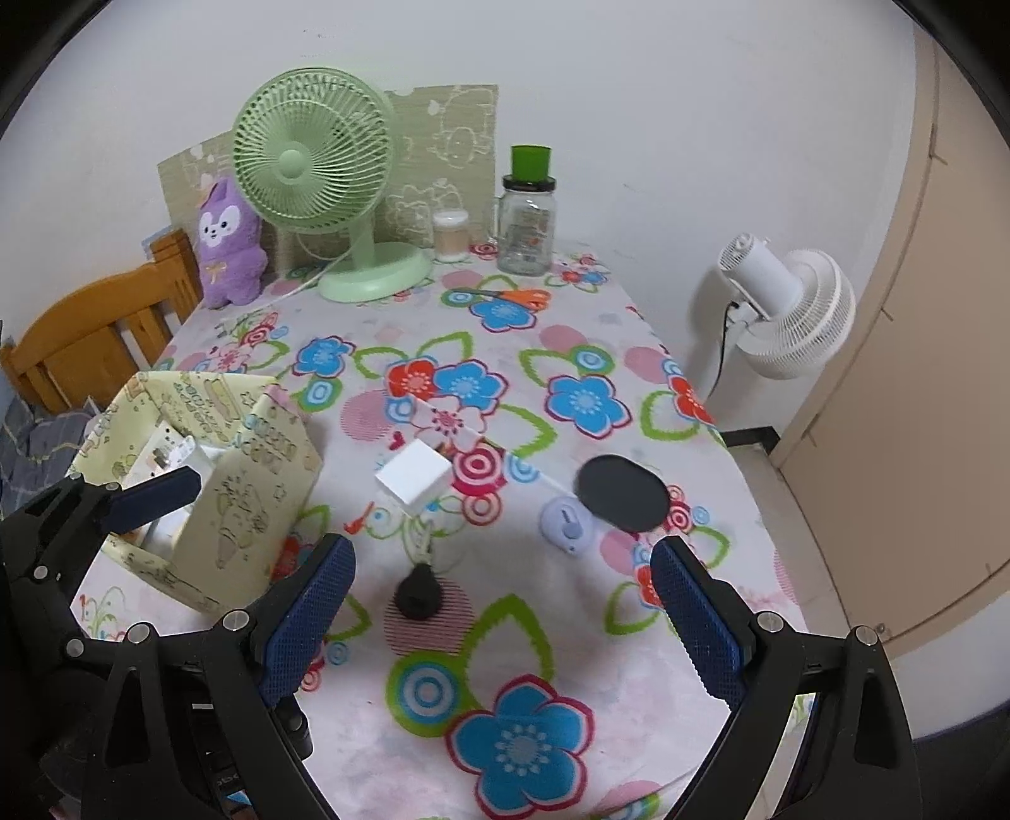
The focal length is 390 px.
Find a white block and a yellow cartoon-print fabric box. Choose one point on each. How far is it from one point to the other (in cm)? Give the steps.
White block: pixel (418, 474), depth ~ 26.9 cm
Yellow cartoon-print fabric box: pixel (226, 550), depth ~ 17.8 cm
Difference in the image plane ~ 11.0 cm
Depth difference = 26.9 - 17.8 = 9.1 cm
Total distance = sqrt(difference in the image plane**2 + depth difference**2) = sqrt(11.0**2 + 9.1**2) = 14.3 cm
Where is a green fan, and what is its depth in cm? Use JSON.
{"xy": [314, 155], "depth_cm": 28.9}
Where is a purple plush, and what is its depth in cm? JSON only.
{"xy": [233, 260], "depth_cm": 44.4}
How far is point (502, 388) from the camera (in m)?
0.361
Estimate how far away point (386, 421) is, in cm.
32.9
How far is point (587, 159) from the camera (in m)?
0.512
